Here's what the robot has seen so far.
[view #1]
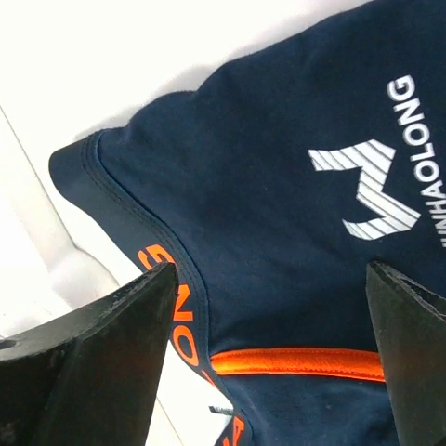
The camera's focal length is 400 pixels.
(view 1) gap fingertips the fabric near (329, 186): 40 mm
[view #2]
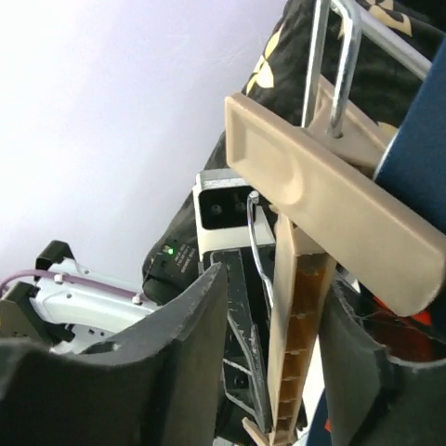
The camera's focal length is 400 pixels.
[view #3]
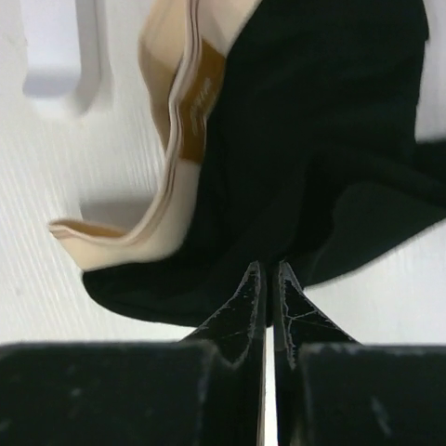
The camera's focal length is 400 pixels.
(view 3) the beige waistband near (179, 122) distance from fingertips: 87 mm
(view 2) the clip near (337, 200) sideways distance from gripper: 18 mm right
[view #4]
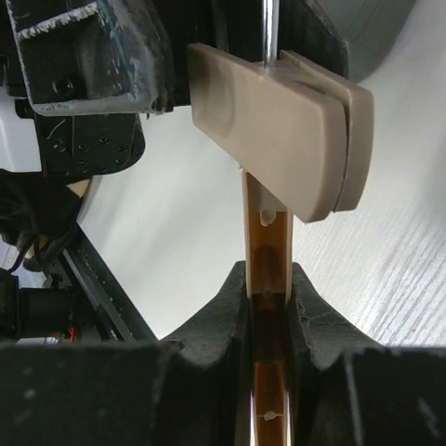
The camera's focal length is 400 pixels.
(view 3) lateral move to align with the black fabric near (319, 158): 24 mm right
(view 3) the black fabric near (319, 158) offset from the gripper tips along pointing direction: 73 mm
